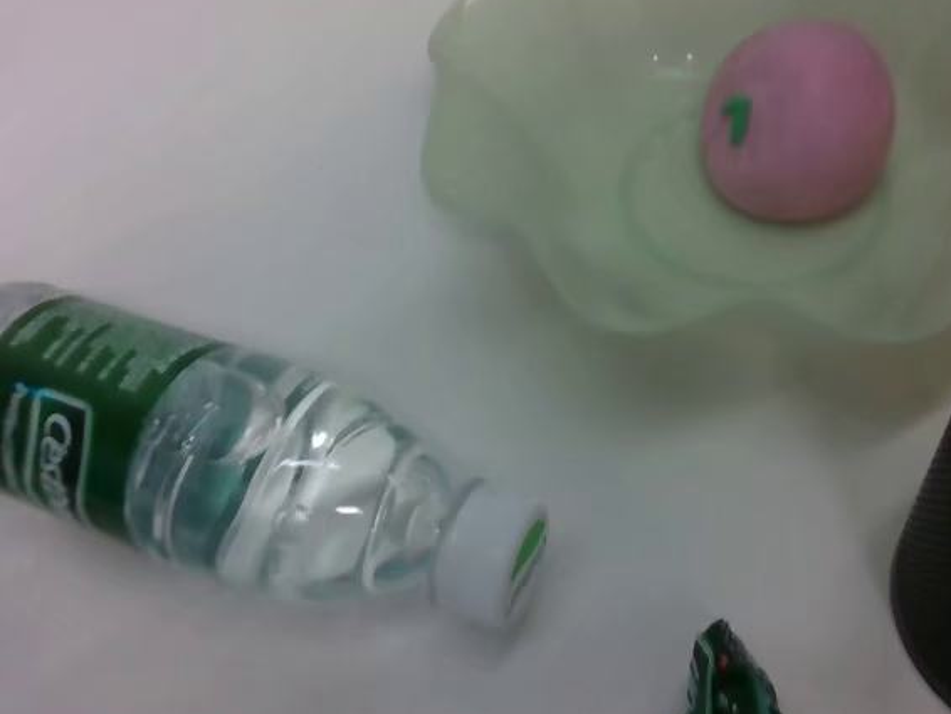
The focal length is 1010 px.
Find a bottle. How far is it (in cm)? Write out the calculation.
Pixel: (214, 454)
Edge pixels: (221, 579), (290, 363)
Size in pixels = √((290 - 221)² + (579 - 363)²) = 227 px
True size ≈ 5.7 cm
Distance from the camera = focal length × true size / size in pixels = 1010 × 5.7 / 227 = 25.4 cm
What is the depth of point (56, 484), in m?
0.262
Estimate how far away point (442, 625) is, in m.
0.275
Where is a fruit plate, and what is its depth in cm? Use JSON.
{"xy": [577, 63], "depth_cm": 37.6}
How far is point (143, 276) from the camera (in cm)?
36.2
